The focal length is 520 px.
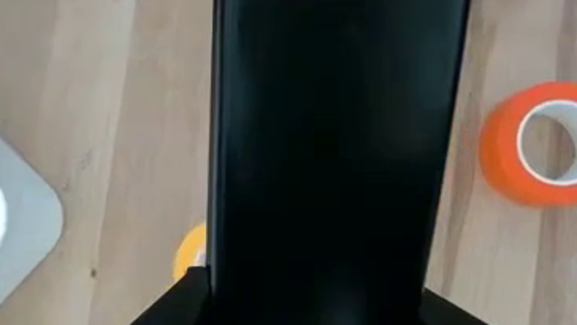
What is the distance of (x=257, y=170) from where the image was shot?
71 mm

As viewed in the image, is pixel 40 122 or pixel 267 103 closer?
pixel 267 103

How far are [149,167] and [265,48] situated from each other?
0.740 feet

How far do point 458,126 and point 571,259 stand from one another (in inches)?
3.56

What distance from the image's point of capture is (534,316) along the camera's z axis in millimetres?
274

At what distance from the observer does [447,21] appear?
0.224ft

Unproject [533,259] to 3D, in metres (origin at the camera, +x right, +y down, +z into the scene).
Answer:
(0.128, 0.051, 0.278)

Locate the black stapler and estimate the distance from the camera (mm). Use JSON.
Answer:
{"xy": [341, 143], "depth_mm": 71}

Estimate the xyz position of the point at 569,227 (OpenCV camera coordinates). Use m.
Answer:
(0.147, 0.035, 0.281)

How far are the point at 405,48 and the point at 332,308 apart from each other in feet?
0.123

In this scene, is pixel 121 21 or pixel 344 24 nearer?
pixel 344 24

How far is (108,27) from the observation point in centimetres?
29.1

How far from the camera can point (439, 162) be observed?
0.235 feet

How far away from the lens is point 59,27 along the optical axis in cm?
29.0

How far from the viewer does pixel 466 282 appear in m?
0.276

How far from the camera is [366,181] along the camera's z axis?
72 millimetres

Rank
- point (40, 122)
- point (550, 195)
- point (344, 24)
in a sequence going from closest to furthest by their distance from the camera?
point (344, 24), point (550, 195), point (40, 122)

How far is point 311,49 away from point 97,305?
0.810 ft
